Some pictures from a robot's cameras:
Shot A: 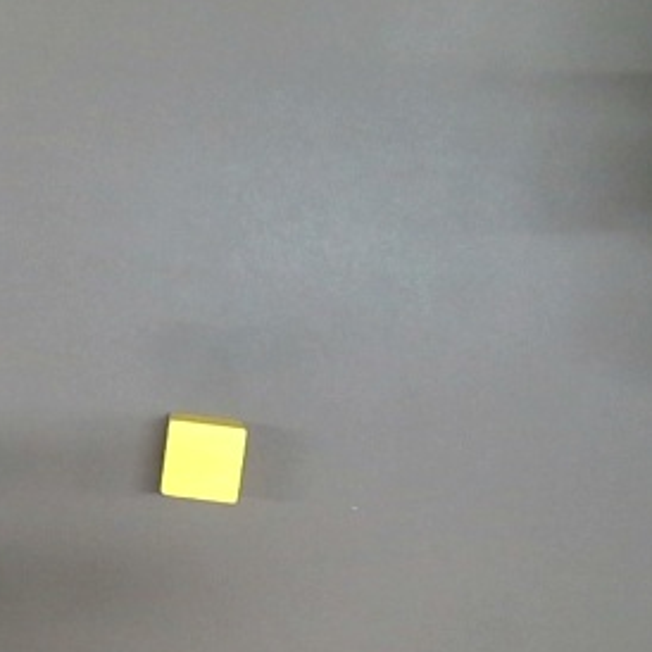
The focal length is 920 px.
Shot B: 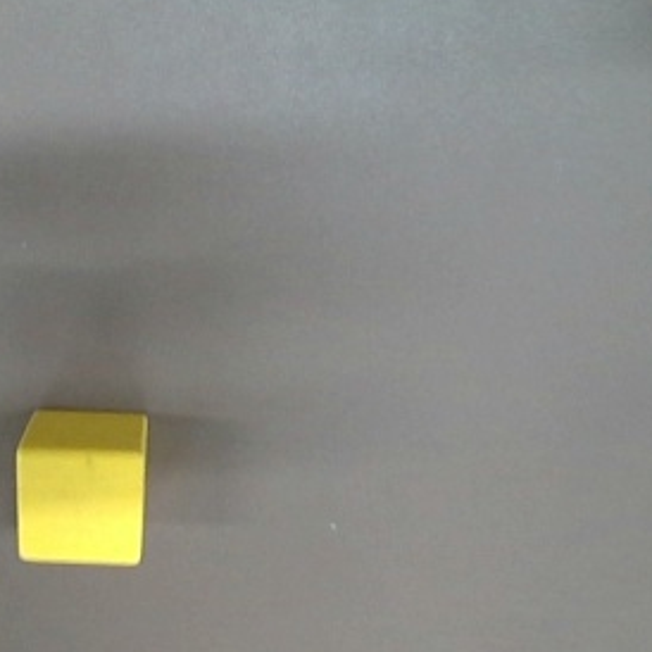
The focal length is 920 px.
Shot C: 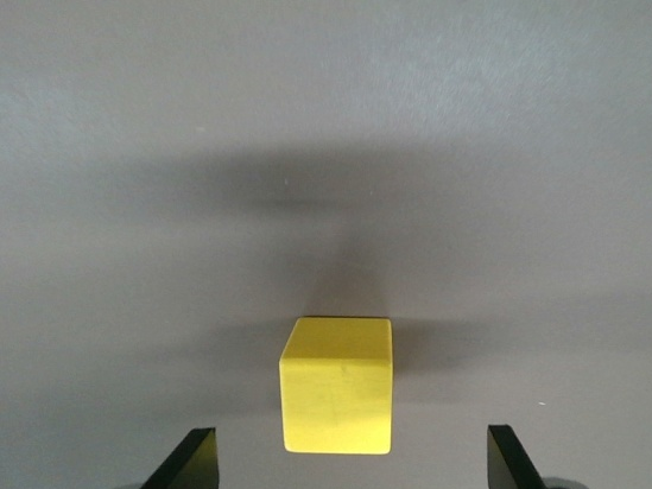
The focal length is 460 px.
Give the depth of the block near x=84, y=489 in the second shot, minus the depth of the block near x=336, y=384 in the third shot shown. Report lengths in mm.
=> 160 millimetres.
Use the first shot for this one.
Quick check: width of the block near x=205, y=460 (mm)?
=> ~53 millimetres.
